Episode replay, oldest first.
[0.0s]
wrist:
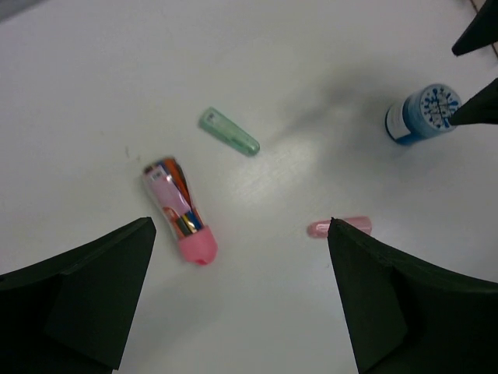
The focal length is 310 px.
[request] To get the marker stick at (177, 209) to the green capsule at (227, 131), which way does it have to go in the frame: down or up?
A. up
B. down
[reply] A.
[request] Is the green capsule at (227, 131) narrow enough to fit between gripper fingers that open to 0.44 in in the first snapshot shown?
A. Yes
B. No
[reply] B.
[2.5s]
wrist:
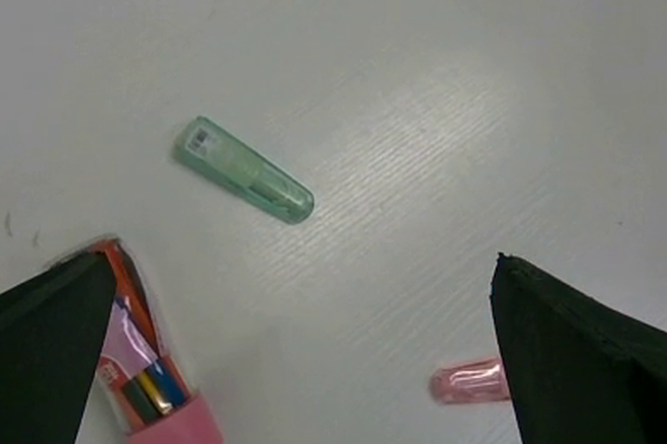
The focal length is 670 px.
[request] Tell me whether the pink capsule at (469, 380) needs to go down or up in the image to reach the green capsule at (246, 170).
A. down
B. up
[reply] B.
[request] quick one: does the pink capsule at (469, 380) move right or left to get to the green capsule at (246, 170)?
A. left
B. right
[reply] A.
